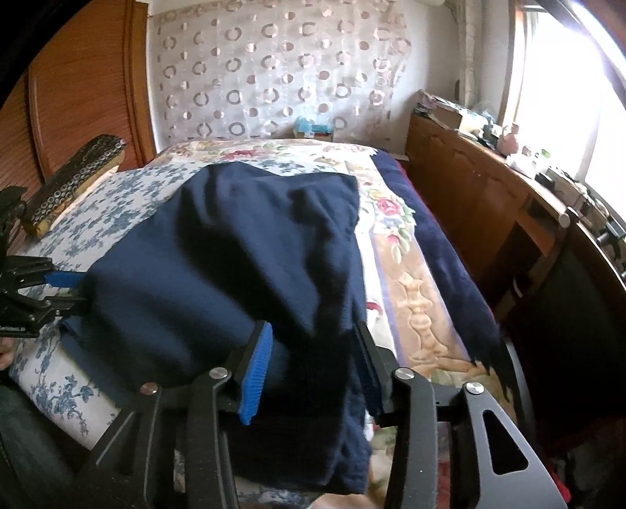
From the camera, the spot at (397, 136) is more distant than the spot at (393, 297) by 135 cm.
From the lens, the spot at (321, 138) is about 170 cm away.
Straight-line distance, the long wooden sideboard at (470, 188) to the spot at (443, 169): 34 cm.
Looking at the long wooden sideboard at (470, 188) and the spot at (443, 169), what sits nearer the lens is the long wooden sideboard at (470, 188).
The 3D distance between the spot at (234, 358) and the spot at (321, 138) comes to 193 cm.
